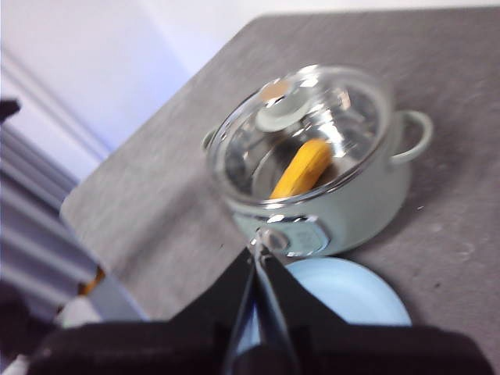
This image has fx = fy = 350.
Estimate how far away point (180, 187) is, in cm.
68.5
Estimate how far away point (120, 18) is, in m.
1.34
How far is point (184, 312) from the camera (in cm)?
8.5
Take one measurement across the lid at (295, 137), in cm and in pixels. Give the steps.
True size ≈ 23.1 cm
Edge pixels: (212, 172), (390, 98)
Size in pixels = √((390 - 212)² + (172 - 98)²) = 193 px
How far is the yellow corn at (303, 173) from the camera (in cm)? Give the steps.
True size ≈ 4.2 cm
Edge pixels: (290, 163), (315, 182)
Size in pixels = √((315 - 290)² + (182 - 163)²) = 31 px
Distance = focal length · true size / size in pixels = 350 · 4.2 / 31 = 47.4 cm
